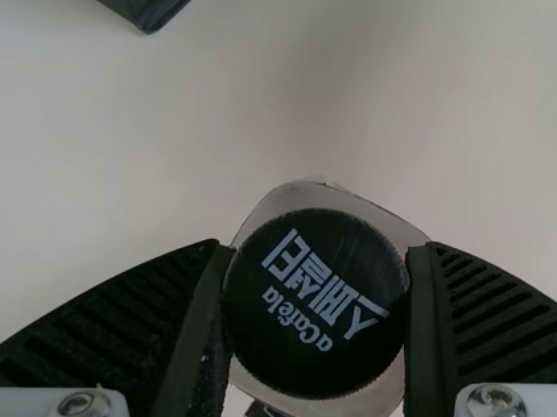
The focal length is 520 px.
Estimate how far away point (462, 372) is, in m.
0.083
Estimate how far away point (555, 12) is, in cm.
43.0
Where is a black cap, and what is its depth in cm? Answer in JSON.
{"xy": [314, 288], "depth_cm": 10.5}
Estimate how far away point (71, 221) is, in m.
0.351
